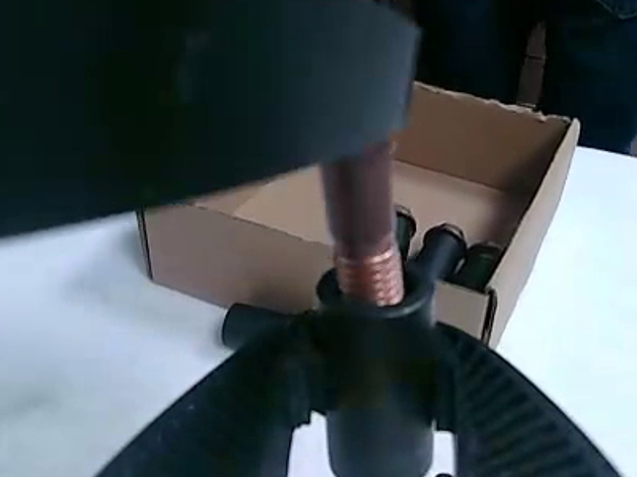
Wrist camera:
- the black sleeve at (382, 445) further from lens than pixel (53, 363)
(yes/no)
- no
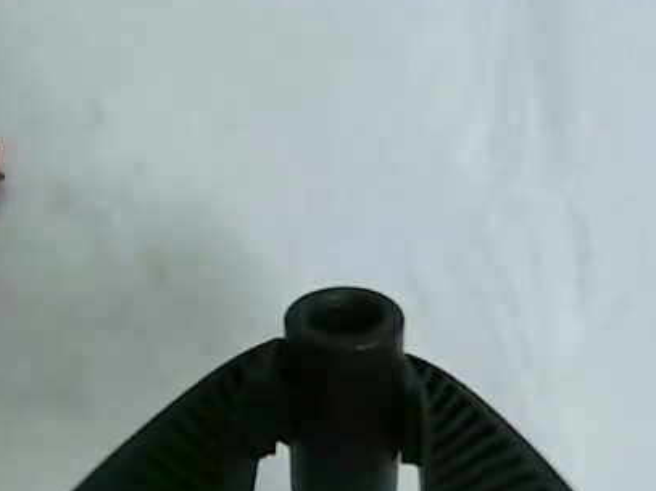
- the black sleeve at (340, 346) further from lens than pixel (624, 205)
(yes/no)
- no
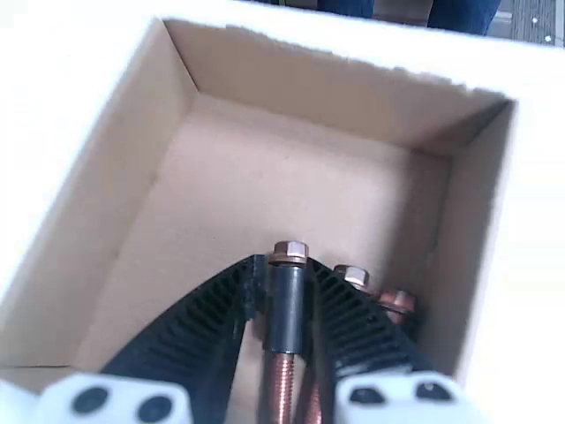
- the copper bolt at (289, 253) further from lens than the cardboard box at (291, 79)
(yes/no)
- no
